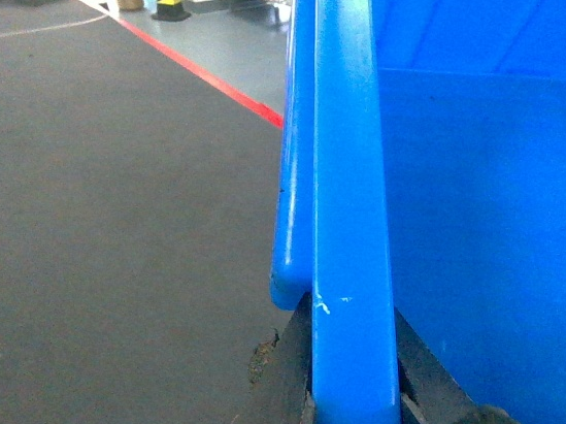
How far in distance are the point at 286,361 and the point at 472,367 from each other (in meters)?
0.181

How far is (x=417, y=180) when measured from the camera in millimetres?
272

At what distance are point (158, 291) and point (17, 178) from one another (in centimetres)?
34.2

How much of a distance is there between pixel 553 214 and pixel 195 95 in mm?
726

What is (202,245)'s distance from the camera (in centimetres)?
50.4

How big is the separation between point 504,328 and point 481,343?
0.018 m

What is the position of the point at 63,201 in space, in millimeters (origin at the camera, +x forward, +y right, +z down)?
(579, -297, -14)

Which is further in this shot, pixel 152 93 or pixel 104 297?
pixel 152 93

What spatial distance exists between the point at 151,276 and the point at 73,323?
8.6cm

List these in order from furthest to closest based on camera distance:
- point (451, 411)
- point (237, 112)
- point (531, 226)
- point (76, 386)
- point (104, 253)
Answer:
1. point (237, 112)
2. point (104, 253)
3. point (76, 386)
4. point (531, 226)
5. point (451, 411)

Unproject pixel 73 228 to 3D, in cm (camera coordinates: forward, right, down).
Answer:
(53.4, -26.1, 2.0)

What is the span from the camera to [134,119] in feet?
2.553

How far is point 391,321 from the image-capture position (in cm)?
7.4

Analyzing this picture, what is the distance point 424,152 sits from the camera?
0.926 feet

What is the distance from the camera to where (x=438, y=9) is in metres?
0.251

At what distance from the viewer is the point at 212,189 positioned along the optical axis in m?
0.596

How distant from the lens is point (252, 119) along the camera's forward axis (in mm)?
766

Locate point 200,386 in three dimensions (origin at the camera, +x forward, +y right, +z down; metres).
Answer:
(0.361, -0.071, 0.150)

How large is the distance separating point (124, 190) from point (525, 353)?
532mm

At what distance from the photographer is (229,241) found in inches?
20.02

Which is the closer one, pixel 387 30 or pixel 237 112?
pixel 387 30

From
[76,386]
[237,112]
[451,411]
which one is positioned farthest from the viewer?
[237,112]

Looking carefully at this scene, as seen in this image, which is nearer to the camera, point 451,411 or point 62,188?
point 451,411
